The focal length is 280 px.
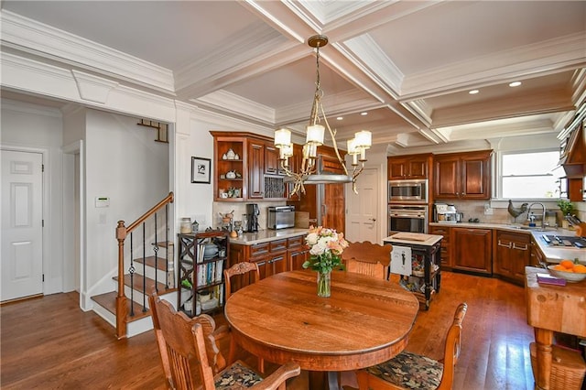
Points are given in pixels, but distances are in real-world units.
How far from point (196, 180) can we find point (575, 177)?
457 cm

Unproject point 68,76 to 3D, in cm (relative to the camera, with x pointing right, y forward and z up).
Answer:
(-204, 250, 107)

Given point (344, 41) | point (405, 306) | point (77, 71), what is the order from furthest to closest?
point (77, 71) > point (344, 41) > point (405, 306)

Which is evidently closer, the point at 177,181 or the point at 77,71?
the point at 77,71

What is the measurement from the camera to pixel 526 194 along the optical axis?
5.11 metres

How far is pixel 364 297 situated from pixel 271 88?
2651 millimetres

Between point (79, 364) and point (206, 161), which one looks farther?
point (206, 161)

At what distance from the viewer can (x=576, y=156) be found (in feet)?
9.81

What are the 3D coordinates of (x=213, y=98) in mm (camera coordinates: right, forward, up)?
(-993, 3463, 1211)

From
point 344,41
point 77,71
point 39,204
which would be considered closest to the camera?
point 344,41

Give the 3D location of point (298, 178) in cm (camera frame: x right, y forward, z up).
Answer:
(4, 209, 13)

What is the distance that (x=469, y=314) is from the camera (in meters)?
3.39

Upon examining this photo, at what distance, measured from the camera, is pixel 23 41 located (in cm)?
208

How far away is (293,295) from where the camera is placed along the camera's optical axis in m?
1.91

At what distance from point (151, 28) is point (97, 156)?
7.37 feet

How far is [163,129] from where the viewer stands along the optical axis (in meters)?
4.43

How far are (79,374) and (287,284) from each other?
1.86 metres

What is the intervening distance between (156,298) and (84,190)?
309 centimetres

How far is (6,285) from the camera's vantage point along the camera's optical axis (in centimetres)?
373

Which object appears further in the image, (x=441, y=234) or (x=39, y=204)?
(x=441, y=234)

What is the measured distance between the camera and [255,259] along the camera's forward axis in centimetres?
344

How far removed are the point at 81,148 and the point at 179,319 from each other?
3569 millimetres

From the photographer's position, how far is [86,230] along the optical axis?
11.6 feet
